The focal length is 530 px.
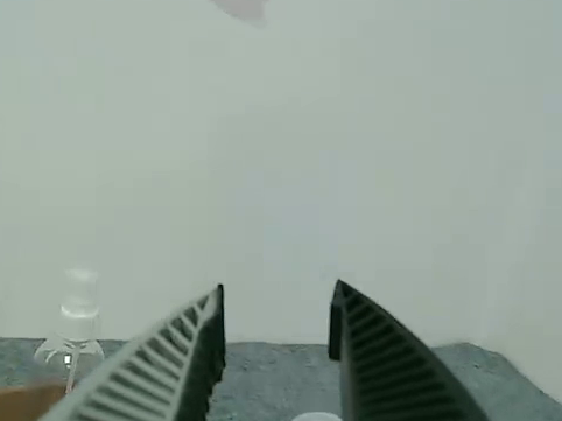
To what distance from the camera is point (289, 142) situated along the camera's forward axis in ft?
1.987

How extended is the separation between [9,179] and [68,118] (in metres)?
0.083

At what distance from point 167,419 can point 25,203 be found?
503mm

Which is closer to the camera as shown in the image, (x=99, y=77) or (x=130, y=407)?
(x=130, y=407)

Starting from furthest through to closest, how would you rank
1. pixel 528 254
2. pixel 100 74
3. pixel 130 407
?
pixel 528 254
pixel 100 74
pixel 130 407

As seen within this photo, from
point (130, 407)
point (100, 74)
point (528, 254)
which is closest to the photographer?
point (130, 407)

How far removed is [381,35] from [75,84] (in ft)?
1.035

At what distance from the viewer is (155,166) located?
555 millimetres

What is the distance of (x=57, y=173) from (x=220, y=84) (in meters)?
0.185

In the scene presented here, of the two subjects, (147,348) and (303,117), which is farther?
(303,117)

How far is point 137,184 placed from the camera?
55.7 centimetres

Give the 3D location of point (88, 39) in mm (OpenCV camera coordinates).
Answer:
(-173, -154, 472)

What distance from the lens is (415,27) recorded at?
1.898 feet

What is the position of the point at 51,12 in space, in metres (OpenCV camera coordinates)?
(-0.197, -0.171, 0.452)

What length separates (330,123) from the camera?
60.4 cm

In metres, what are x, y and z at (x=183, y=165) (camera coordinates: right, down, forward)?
(-0.105, -0.049, 0.566)

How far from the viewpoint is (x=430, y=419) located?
0.268ft

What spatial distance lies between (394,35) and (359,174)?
0.171 metres

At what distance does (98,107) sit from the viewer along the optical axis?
19.83 inches

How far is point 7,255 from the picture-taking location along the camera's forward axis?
1.768ft

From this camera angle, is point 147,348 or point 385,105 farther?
point 385,105

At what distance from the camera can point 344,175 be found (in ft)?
2.137

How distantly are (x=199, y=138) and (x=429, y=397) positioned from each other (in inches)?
19.58
